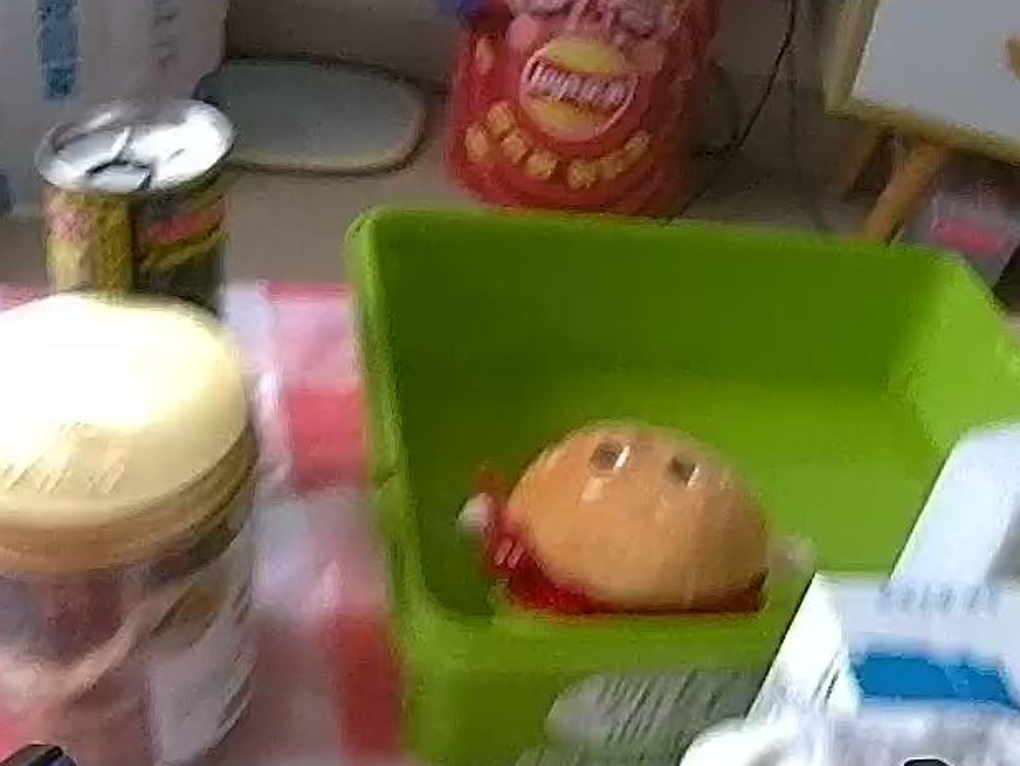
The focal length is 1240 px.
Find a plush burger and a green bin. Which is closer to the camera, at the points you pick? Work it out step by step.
Plush burger: pixel (637, 520), depth ≈ 32.0 cm
Green bin: pixel (662, 313), depth ≈ 47.9 cm
Depths: 32.0 < 47.9
Closer to the camera: plush burger
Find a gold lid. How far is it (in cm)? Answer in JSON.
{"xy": [91, 528], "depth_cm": 25.5}
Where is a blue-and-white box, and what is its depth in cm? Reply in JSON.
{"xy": [934, 660], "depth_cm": 25.6}
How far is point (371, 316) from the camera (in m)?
0.388
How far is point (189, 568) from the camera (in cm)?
27.6
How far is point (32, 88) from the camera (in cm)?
102.8
